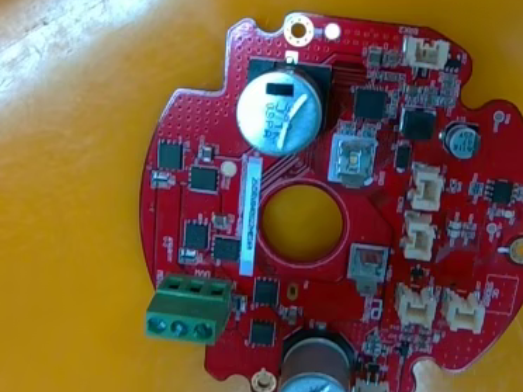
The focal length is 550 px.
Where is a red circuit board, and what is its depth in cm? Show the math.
Pixel: (478, 211)
Endpoints: (329, 331), (364, 21)
Size in the image = √((364 − 329)² + (331 − 21)²) = 312 px
Real size ≈ 7.1 cm
Depth = focal length × real size / size in the image = 550 × 7.1 / 312 = 12.5 cm
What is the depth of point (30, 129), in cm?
12.0
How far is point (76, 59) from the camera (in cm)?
11.8
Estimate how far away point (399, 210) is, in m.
0.122
